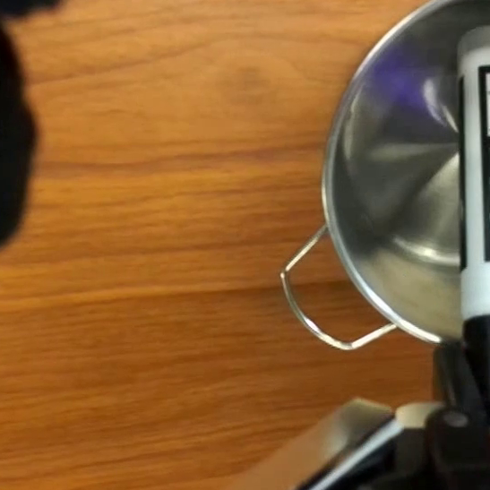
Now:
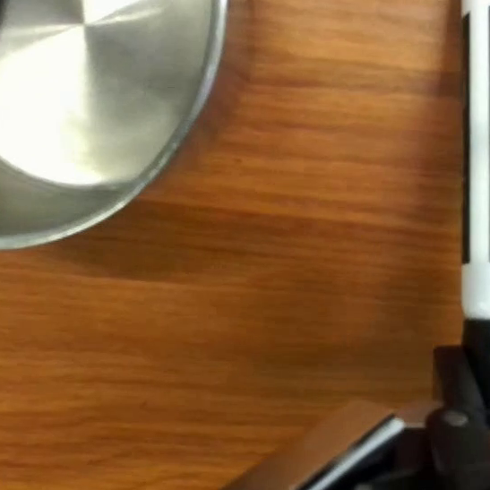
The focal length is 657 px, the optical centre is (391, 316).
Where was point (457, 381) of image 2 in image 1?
on the gripper
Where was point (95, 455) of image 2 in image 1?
hidden
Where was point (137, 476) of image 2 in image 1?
out of view
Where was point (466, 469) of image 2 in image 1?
on the gripper
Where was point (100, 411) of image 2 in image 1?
hidden
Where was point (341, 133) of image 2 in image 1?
out of view
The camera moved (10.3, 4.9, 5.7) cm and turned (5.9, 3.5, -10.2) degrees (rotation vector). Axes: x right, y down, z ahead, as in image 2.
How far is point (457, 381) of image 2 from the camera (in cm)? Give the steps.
In image 1: it moves with the camera, so can't triangulate
Estimated depth ~ 15.1 cm
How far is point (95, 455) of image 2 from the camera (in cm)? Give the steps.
In image 1: hidden, so can't triangulate
Estimated depth ~ 22.4 cm
